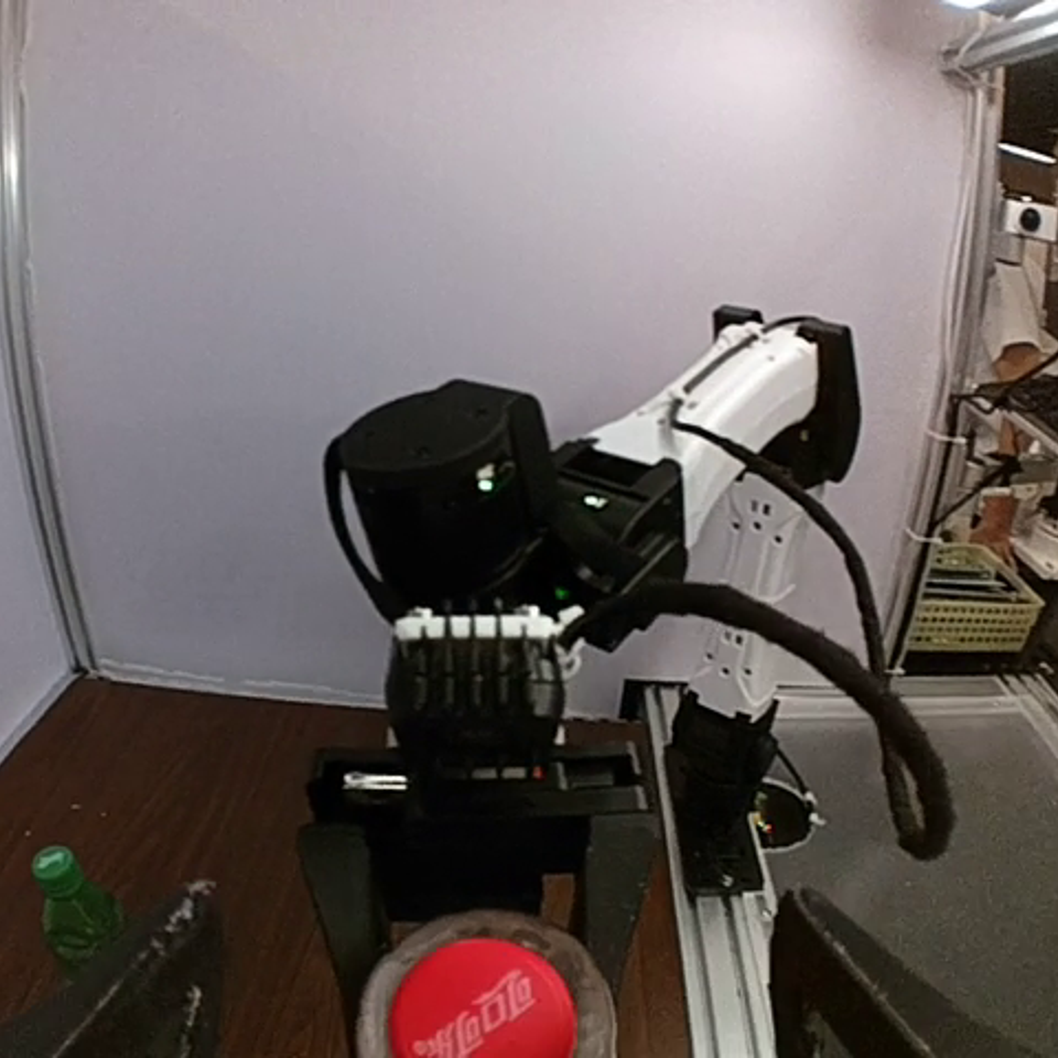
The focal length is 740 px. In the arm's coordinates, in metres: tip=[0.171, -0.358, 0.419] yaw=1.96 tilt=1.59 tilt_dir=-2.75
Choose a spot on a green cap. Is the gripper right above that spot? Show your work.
Green cap: at (54, 869)
Where the gripper would land: below the image
Error right in the image ≈ -0.278 m
Error up in the image ≈ 0.197 m
Image right, in the arm's axes = (cos(yaw), sin(yaw)) = (cos(1.96), sin(1.96)) = (-0.379, 0.925)
Image up, in the arm's axes = (-sin(yaw), cos(yaw)) = (-0.925, -0.379)
Move = error right · image right + error up · image up = -0.278 · (-0.379, 0.925) + 0.197 · (-0.925, -0.379) = (-0.077, -0.332) m
New position = tip + move = (0.171, -0.358) + (-0.077, -0.332) = (0.094, -0.690) m
Distance to move = √((-0.077)² + (-0.332)²) = 0.341 m
Lined up (within 0.02 m)? 0.341 ≥ 0.02, so no
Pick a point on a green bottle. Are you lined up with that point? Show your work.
Green bottle: at (82, 915)
Where the gripper would land: below the image
Error right in the image ≈ -0.270 m
Error up in the image ≈ 0.193 m
Image right, in the arm's axes = (cos(yaw), sin(yaw)) = (cos(1.96), sin(1.96)) = (-0.379, 0.925)
Image up, in the arm's axes = (-sin(yaw), cos(yaw)) = (-0.925, -0.379)
Move = error right · image right + error up · image up = -0.270 · (-0.379, 0.925) + 0.193 · (-0.925, -0.379) = (-0.076, -0.323) m
New position = tip + move = (0.171, -0.358) + (-0.076, -0.323) = (0.095, -0.681) m
Distance to move = √((-0.076)² + (-0.323)²) = 0.332 m
Lined up (within 0.02 m)? 0.332 ≥ 0.02, so no
